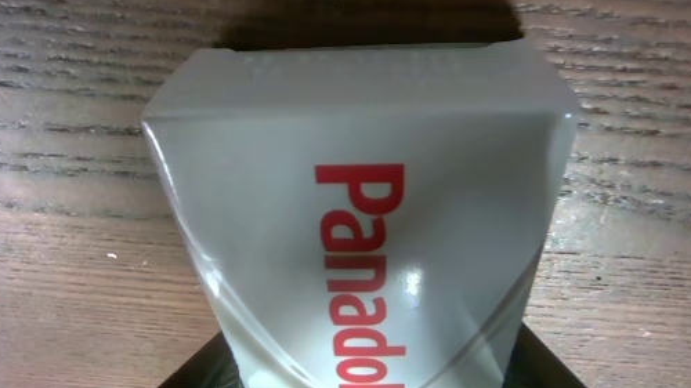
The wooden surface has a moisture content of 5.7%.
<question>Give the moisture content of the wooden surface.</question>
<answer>5.7%</answer>
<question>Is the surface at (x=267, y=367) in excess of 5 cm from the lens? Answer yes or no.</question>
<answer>Yes.</answer>
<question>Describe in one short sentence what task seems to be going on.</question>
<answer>The gripper seems to be picking up or placing a Panadol box on a wooden surface.</answer>
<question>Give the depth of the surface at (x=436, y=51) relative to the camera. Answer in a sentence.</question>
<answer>The surface at (x=436, y=51) lies at roughly 6.6 cm from the camera.</answer>
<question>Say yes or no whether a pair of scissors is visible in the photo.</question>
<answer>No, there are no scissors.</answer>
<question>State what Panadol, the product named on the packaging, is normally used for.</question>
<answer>Relieving pain and fever</answer>
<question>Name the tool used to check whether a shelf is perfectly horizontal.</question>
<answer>A spirit level</answer>
